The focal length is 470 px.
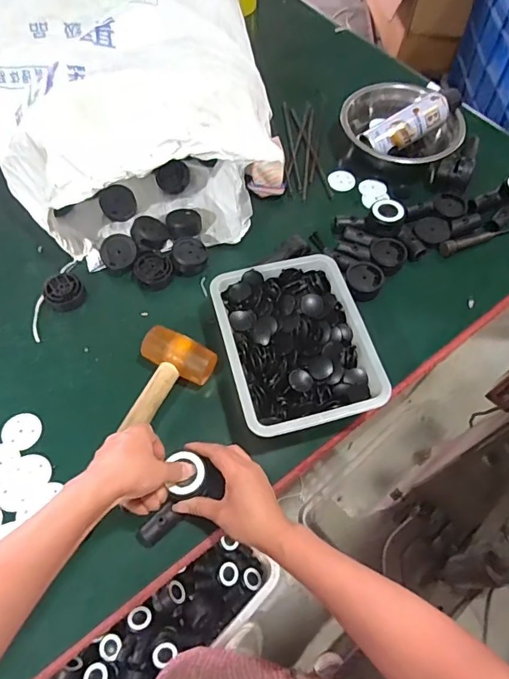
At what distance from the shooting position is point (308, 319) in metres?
0.619

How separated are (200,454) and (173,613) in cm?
66.5

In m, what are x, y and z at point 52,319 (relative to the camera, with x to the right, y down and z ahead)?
(-0.289, -0.028, 0.674)

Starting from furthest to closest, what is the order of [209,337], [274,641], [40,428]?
1. [274,641]
2. [209,337]
3. [40,428]

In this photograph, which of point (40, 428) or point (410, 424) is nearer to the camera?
point (40, 428)

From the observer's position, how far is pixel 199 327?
67.0 centimetres

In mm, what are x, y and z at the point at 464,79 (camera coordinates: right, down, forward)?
(865, -1069, 1943)

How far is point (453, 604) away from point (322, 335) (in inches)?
40.54

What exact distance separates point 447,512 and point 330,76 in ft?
3.311

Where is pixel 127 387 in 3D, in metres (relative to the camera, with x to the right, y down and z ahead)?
(-0.169, 0.064, 0.627)

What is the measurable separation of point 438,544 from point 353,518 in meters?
0.223

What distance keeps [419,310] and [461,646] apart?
1.436ft

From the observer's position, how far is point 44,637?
18.98 inches

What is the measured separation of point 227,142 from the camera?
0.584 meters

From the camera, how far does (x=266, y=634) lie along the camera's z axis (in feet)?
3.893

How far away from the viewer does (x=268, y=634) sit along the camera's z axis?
3.892 ft

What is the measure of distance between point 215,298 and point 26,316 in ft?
0.929

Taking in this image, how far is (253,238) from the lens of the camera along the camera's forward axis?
2.486 feet

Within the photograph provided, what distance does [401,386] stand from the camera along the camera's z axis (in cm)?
64.4

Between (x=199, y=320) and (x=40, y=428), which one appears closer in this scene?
(x=40, y=428)

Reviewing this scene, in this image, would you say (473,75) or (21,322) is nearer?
(21,322)

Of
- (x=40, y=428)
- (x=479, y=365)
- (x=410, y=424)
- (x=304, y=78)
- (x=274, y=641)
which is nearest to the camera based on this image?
(x=40, y=428)

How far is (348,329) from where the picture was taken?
61.6 centimetres
